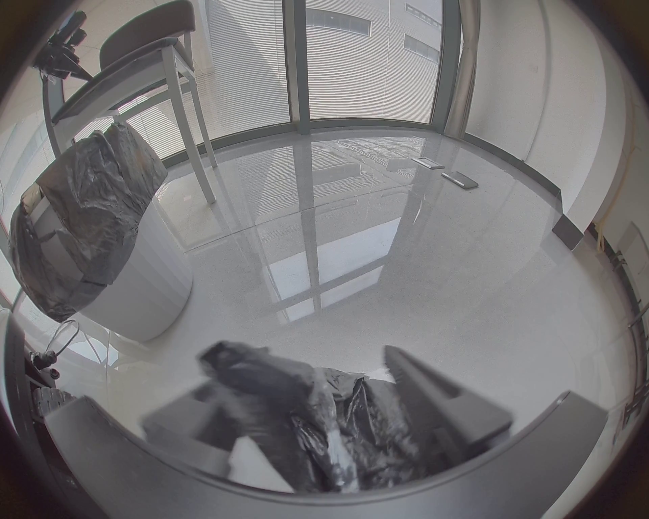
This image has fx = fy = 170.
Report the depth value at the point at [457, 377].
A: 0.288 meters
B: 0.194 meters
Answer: B
